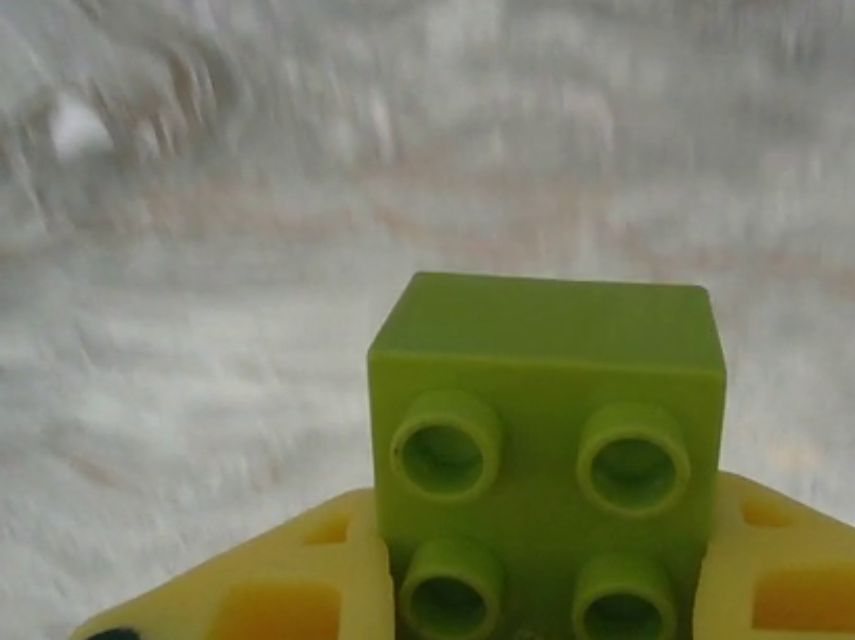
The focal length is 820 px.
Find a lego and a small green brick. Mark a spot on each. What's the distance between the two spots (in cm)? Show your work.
Lego: pixel (551, 559), depth ≈ 7.7 cm
Small green brick: pixel (547, 412), depth ≈ 7.3 cm
Difference in the image plane ≈ 1.5 cm
Depth difference = 7.7 − 7.3 = 0.4 cm
Distance = √(difference in the image plane² + depth difference²) = √(1.5² + 0.4²) = 1.6 cm
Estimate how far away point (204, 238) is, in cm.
25.3
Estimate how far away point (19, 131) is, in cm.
26.7
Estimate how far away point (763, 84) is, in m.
0.215
